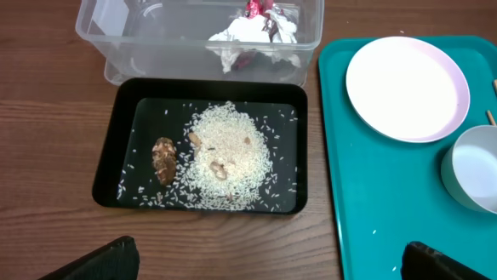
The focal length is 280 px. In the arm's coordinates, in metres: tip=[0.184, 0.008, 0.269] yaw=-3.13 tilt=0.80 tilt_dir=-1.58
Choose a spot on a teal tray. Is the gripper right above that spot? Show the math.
Teal tray: pixel (382, 247)
Going straight down, the gripper lands at: (265, 253)
Gap right in the image ≈ 0.152 m
Gap up in the image ≈ 0.008 m
Image right, in the arm's axes = (cos(yaw), sin(yaw)) = (cos(-3.13), sin(-3.13)) = (-1.000, -0.012)
Image up, in the arm's axes = (-sin(yaw), cos(yaw)) = (0.012, -1.000)
Move = gap right · image right + gap up · image up = 0.152 · (-1.000, -0.012) + 0.008 · (0.012, -1.000) = (-0.152, -0.010) m
New position = tip + move = (0.184, 0.008) + (-0.152, -0.010) = (0.032, -0.002) m
Length of the move = √((-0.152)² + (-0.010)²) = 0.152 m
Lined up (within 0.02 m)? 0.152 ≥ 0.02, so no
